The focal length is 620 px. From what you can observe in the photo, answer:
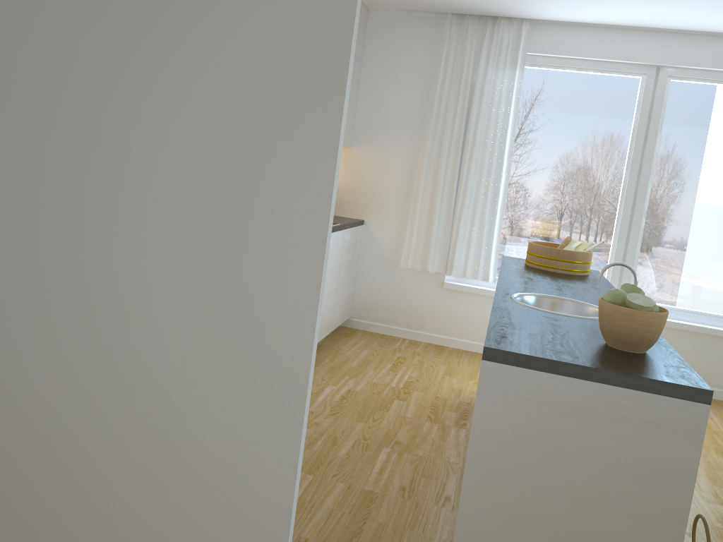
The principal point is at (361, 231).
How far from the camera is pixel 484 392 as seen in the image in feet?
5.86

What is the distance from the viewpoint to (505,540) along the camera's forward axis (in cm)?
180

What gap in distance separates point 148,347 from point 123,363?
55 millimetres

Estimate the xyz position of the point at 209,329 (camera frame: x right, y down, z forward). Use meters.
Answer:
(-0.24, 0.16, 0.99)

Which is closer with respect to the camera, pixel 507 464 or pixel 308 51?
pixel 308 51

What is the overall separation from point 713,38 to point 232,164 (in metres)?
4.80

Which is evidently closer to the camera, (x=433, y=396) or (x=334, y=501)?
(x=334, y=501)

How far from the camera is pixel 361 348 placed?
489 centimetres

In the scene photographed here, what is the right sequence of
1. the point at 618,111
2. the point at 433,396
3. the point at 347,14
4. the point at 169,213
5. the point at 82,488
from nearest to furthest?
the point at 347,14 → the point at 169,213 → the point at 82,488 → the point at 433,396 → the point at 618,111

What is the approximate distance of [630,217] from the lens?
16.3 feet

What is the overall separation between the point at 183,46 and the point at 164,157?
17 cm

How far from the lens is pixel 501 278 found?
3.10 metres

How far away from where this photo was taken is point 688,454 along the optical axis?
167 centimetres

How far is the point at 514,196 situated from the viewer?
515 cm

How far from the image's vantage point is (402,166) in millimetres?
5257

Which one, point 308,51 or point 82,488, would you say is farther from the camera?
point 82,488

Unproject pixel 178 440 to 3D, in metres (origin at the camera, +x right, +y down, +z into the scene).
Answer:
(-0.30, 0.34, 1.02)

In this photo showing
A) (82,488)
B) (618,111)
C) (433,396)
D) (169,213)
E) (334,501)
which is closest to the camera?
(169,213)

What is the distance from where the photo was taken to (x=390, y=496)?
2.73m

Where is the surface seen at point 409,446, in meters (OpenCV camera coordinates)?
(0.25, 1.12, 3.26)

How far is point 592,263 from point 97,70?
466 centimetres

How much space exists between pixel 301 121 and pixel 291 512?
0.60 metres

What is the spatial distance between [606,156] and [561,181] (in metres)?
0.39
